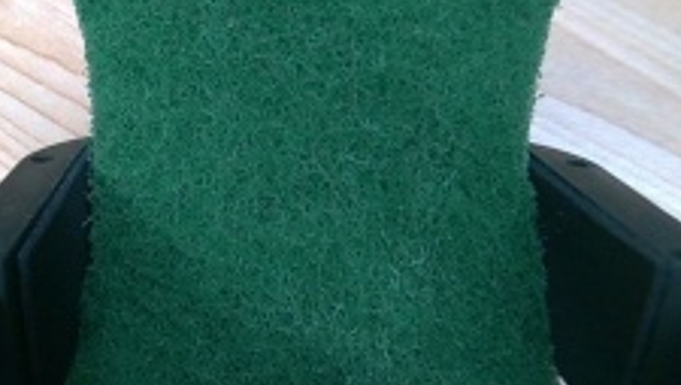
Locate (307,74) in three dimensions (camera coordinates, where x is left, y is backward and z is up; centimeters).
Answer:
(0.4, -7.8, 1.4)

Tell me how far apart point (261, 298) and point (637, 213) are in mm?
43

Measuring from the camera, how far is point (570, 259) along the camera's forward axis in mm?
82

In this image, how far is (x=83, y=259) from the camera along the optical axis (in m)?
0.078

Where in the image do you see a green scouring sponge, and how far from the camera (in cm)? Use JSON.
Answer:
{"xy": [310, 177], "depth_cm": 7.7}

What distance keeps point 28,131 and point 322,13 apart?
0.385 ft

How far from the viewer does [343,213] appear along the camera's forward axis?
7.7 centimetres

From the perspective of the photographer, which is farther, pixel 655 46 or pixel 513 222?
pixel 655 46

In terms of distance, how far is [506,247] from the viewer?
83mm

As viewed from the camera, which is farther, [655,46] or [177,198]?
[655,46]

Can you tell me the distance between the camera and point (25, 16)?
17.0 cm

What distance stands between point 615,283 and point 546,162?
0.066 feet

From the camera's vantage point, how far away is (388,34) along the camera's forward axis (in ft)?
0.260

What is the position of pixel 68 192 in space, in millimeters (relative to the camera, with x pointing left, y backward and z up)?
(33, -75, 0)

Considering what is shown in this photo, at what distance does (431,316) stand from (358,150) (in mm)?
21

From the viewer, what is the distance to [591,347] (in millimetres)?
79

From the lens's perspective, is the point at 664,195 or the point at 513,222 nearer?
the point at 513,222

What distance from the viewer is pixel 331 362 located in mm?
74
